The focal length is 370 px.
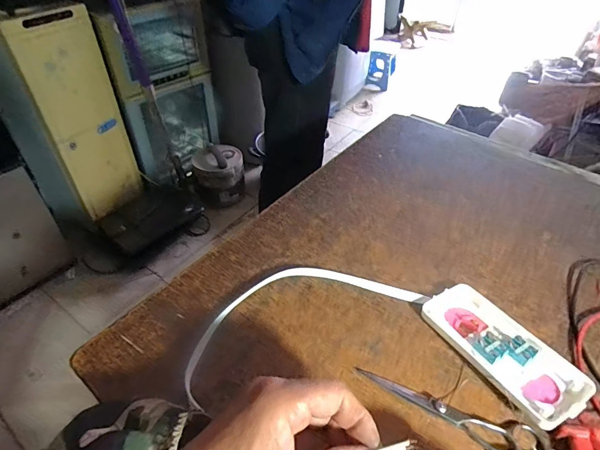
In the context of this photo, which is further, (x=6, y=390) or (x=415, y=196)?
(x=6, y=390)

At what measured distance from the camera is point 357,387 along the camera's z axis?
1.001ft

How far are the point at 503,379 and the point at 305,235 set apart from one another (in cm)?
22.8

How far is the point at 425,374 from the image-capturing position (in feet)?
1.044

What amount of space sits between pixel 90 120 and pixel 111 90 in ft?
0.457

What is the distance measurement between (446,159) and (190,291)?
16.16 inches

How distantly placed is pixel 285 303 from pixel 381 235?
14.5 centimetres

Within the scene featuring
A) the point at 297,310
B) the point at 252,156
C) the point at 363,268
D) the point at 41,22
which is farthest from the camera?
the point at 252,156

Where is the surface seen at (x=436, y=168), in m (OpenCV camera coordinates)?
(0.194, -0.081, 0.538)

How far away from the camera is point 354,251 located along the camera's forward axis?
0.412m

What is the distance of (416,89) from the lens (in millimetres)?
2669

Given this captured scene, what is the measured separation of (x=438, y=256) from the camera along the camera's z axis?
0.415 meters

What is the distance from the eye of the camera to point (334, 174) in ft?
1.667

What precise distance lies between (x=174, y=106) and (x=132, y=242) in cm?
67.0

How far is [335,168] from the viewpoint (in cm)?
51.7

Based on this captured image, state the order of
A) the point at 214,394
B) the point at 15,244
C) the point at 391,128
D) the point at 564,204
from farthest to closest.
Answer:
the point at 15,244 > the point at 391,128 > the point at 564,204 > the point at 214,394

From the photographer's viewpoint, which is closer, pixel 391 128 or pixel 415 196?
pixel 415 196

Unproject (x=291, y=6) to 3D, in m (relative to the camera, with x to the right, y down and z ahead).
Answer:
(-0.017, -0.422, 0.720)

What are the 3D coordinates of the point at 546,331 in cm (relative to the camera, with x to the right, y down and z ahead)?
(22.8, 9.9, 35.3)

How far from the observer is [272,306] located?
354mm

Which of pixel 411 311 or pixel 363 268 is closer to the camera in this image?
pixel 411 311

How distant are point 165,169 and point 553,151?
1787 mm

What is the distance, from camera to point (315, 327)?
34.3 cm
